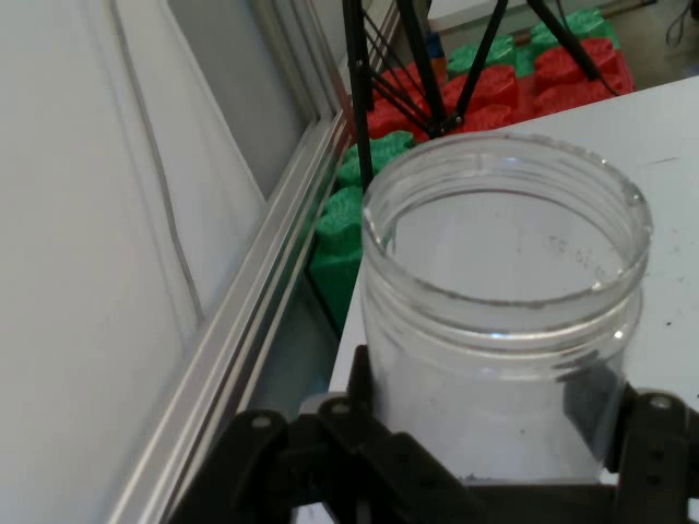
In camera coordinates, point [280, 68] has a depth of 1069 millimetres.
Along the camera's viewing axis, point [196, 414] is 597 millimetres out.
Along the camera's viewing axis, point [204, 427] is 587 millimetres out.
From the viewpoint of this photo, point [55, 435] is 535 millimetres away.
